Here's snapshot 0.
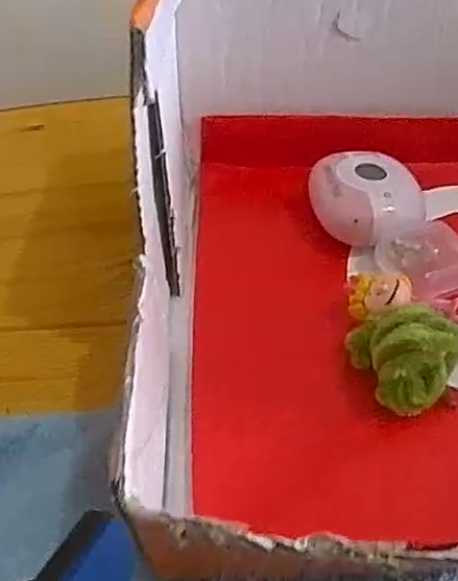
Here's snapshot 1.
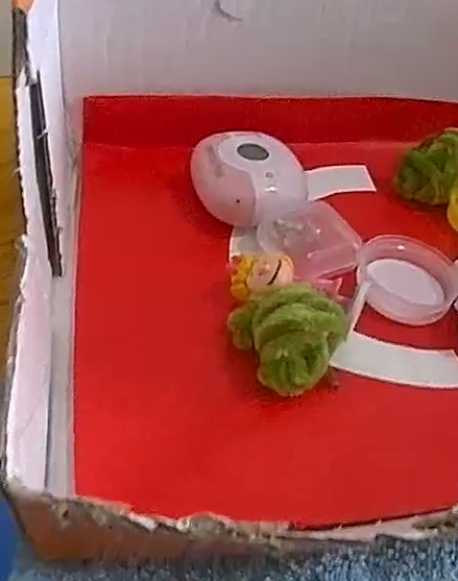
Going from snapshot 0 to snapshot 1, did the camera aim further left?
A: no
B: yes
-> A
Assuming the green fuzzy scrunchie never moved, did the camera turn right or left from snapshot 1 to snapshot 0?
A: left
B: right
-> A
